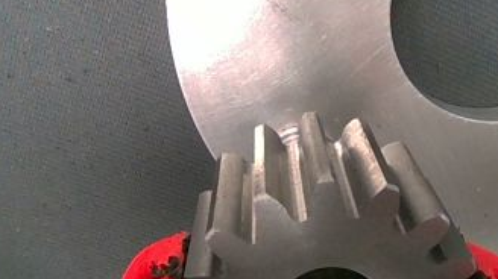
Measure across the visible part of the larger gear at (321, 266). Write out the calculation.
Real span ≈ 3.9 cm
Opposite edges: (187, 266), (474, 266)
Apparent span = 474 − 187 = 287 px
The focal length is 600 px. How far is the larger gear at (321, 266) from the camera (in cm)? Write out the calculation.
Depth = focal length × real span ÷ apparent span = 600 × 3.9 ÷ 287 = 8.2 cm
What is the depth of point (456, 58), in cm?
13.0
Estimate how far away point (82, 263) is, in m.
0.146
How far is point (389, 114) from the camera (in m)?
0.127
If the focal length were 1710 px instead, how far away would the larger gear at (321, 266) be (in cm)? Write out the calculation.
Depth = focal length × real span ÷ apparent span = 1710 × 3.9 ÷ 287 = 23.2 cm
